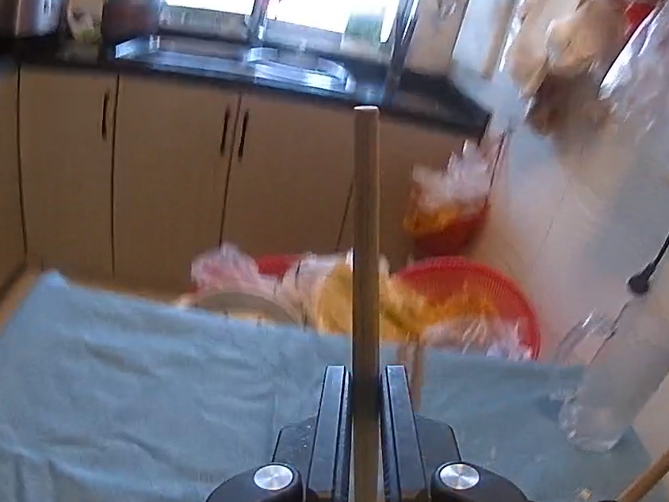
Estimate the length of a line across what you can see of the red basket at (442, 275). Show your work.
Physical size ≈ 27.9 cm
Edges: (420, 260), (540, 329)
Size in pixels = sqrt((540 - 420)^2 + (329 - 260)^2) = 138 px
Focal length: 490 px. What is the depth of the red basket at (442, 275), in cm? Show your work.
Distance from the camera = focal length * physical size / size in pixels = 490 * 27.9 / 138 = 99.1 cm
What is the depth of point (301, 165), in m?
1.398
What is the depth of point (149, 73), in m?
1.204
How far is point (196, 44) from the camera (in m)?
1.563
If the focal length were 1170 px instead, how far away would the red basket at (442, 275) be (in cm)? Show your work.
Distance from the camera = focal length * physical size / size in pixels = 1170 * 27.9 / 138 = 236.5 cm
